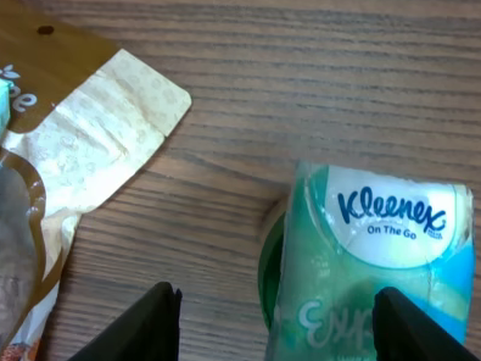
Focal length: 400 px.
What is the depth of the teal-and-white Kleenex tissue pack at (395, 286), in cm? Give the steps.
Real size: about 5.2 cm
Endpoints: (280, 270), (470, 298)
Size in the image = sqrt((470 - 280)^2 + (298 - 270)^2) = 192 px
Depth = focal length * real size / size in the image = 400 * 5.2 / 192 = 10.8 cm
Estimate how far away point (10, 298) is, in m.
0.170
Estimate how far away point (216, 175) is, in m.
0.211
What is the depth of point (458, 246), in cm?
10.6
